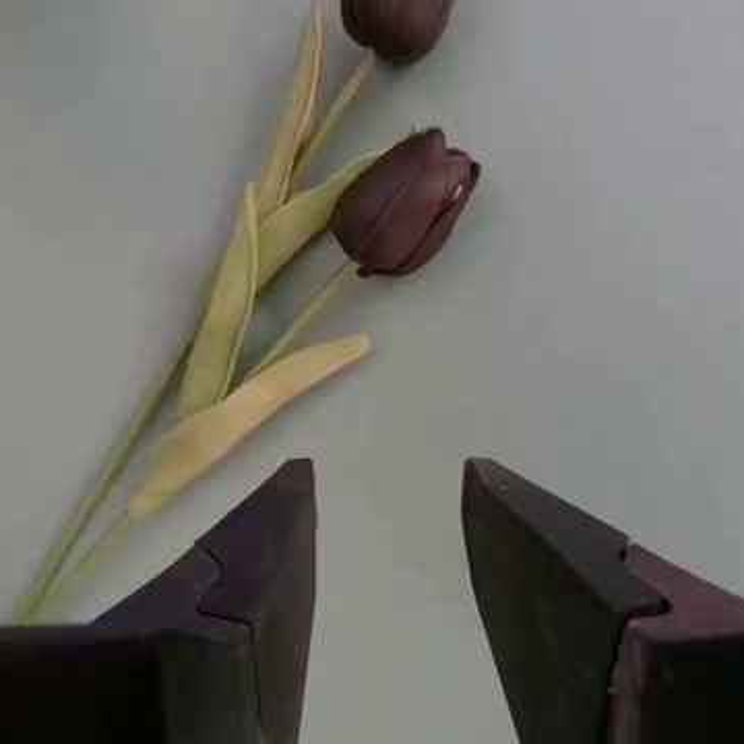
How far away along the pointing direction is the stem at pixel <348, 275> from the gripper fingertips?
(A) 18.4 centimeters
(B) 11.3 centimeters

(B) 11.3 centimeters

